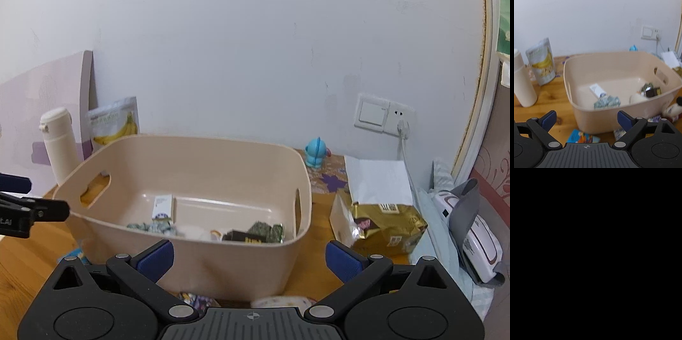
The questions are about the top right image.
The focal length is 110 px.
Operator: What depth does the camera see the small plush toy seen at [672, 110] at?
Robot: 25.1 cm
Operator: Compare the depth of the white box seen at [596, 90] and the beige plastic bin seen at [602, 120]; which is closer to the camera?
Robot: The beige plastic bin
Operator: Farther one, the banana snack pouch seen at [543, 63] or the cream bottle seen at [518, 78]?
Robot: The banana snack pouch
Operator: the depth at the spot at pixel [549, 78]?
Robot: 39.0 cm
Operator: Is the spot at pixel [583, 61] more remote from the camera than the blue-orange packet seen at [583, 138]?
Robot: Yes
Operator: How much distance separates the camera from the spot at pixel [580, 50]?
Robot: 58.1 cm
